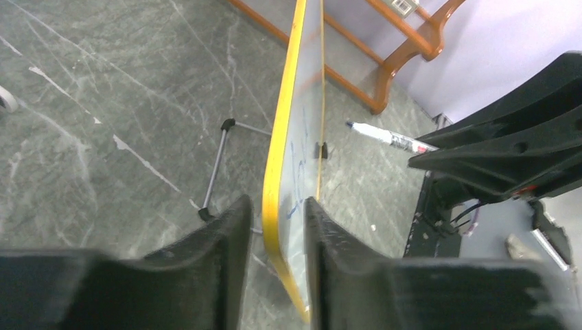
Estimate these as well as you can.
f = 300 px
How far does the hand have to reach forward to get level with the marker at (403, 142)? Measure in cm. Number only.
8.5

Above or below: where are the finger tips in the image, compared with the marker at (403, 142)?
below

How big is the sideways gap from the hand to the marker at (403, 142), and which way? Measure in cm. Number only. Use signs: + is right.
9.6

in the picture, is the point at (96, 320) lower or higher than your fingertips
lower

